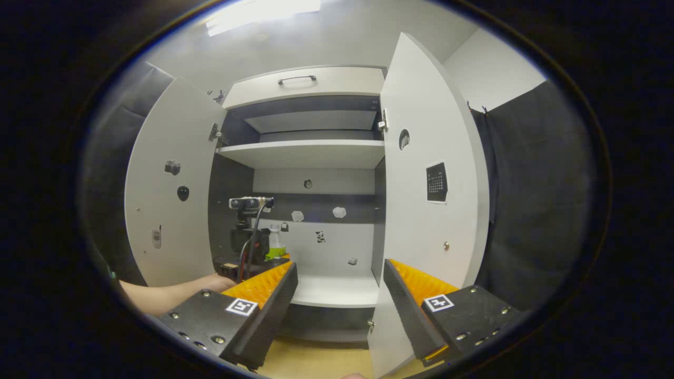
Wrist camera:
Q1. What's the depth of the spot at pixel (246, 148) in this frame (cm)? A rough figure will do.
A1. 39cm

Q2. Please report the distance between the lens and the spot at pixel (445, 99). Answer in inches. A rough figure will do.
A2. 4in

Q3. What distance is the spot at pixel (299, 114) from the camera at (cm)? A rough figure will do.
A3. 50cm

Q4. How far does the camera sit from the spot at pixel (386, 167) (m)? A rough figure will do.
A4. 0.35m

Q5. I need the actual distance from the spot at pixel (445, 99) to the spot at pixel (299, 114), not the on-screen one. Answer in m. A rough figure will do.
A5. 0.49m

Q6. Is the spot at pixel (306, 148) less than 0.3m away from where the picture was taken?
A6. nope

